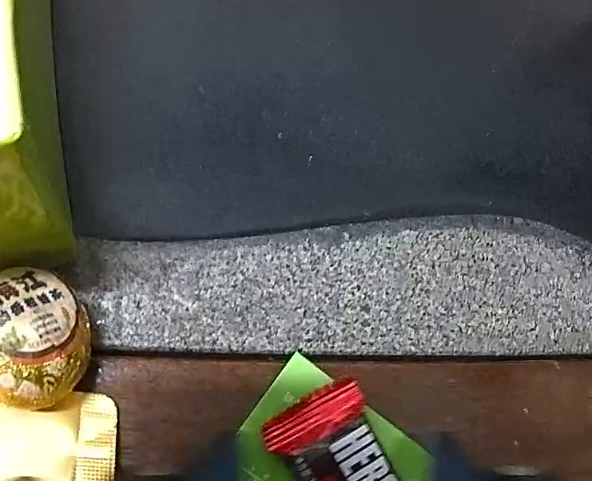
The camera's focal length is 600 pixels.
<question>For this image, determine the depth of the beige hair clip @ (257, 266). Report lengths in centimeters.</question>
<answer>Beige hair clip not found.</answer>
